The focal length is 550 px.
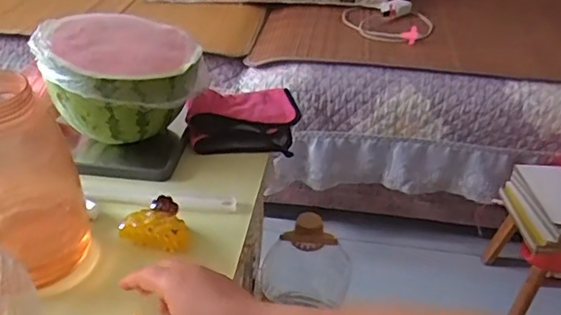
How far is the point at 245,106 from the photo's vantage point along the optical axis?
84.4 centimetres

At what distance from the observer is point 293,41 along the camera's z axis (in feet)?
4.141

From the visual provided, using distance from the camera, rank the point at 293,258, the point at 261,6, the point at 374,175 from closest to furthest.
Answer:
the point at 293,258 < the point at 374,175 < the point at 261,6

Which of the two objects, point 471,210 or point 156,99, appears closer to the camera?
point 156,99

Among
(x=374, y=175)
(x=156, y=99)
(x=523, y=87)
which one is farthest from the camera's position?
(x=374, y=175)

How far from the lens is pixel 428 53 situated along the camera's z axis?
127.5 cm

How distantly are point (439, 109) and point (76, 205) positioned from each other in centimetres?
79.0

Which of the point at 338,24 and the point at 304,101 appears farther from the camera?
the point at 338,24

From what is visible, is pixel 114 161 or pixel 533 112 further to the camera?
pixel 533 112

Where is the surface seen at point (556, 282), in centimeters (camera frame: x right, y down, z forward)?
(54.0, 24.7, 109.5)

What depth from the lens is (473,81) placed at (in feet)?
3.630

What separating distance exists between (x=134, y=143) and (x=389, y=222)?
0.795 meters

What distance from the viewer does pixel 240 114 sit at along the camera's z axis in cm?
82.7

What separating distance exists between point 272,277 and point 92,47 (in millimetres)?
536

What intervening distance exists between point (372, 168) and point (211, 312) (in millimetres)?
857

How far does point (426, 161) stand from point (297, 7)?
0.513 meters

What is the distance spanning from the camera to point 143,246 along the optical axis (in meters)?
0.590

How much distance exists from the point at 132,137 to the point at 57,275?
9.09 inches

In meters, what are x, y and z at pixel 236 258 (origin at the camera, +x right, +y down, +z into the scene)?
(-0.051, 0.116, 0.627)

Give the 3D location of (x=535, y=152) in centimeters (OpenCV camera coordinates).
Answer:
(52.1, -0.9, 115.3)

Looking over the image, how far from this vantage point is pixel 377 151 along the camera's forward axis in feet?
3.910

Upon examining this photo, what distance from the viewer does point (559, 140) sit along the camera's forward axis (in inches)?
44.61

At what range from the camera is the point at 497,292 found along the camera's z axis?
1299 mm
